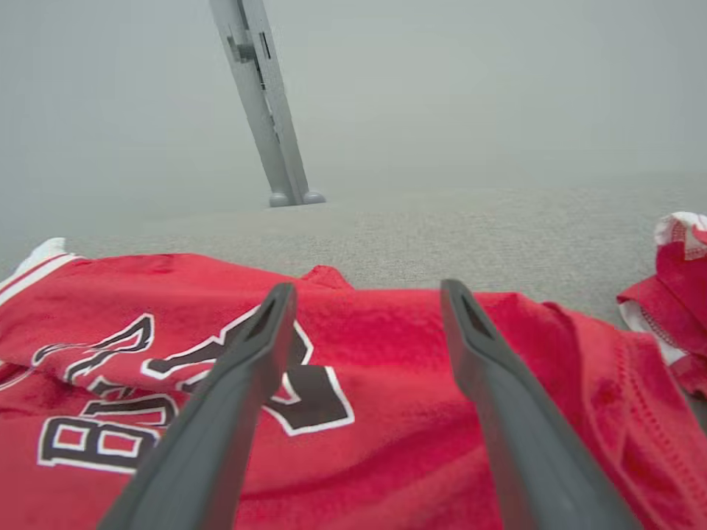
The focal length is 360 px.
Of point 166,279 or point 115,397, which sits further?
point 166,279

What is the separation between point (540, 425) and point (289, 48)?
0.599m

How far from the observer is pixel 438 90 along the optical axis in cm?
55.1

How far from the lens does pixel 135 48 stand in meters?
0.553

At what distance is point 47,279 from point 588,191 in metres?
0.433

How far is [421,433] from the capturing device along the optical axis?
140mm

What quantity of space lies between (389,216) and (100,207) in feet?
2.270

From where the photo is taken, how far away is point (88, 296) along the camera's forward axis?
8.83 inches

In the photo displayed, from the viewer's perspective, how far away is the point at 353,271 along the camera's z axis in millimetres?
266

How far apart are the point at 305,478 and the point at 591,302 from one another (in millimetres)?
186

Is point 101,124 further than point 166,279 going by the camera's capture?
Yes

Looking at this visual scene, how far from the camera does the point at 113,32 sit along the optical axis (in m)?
0.541

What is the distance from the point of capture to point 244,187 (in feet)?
2.275

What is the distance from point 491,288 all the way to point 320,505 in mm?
158

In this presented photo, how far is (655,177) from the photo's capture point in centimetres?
33.4

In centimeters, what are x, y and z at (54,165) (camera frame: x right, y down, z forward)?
(-57.3, -19.2, 68.3)

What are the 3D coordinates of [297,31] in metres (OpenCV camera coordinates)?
(-0.080, -0.338, 0.519)

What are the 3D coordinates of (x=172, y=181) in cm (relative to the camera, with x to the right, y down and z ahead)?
(-34.5, -16.0, 69.3)

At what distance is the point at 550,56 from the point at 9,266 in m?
0.712

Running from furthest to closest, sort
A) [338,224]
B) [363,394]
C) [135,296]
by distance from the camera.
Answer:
[338,224] → [135,296] → [363,394]

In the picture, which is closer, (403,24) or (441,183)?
(403,24)

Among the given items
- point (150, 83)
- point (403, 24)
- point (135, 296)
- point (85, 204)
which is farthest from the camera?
point (85, 204)

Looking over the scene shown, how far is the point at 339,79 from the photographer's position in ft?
1.818
